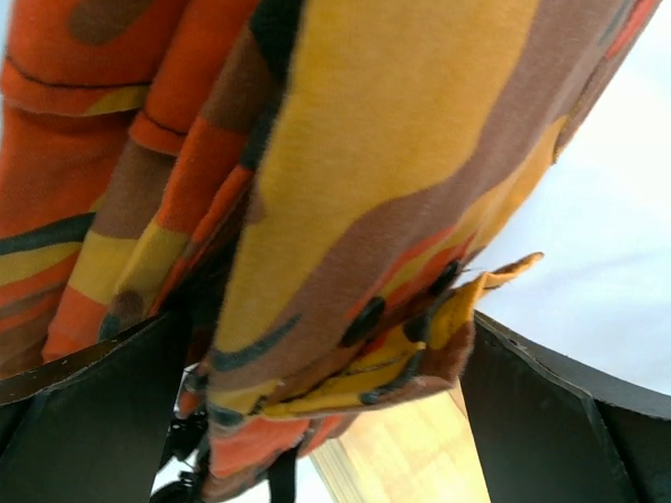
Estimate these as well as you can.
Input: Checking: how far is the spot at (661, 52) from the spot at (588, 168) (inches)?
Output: I'd say 5.3 in.
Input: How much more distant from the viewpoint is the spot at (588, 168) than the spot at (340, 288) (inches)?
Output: My estimate is 16.8 in.
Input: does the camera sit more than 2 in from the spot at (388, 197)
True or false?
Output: true
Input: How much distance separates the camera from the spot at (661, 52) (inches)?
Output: 18.8 in from the camera.
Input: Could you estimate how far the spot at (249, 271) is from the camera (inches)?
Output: The camera is 4.0 in from the spot at (249, 271).
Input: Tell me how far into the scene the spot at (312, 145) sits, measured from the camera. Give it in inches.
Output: 3.2 in or so.
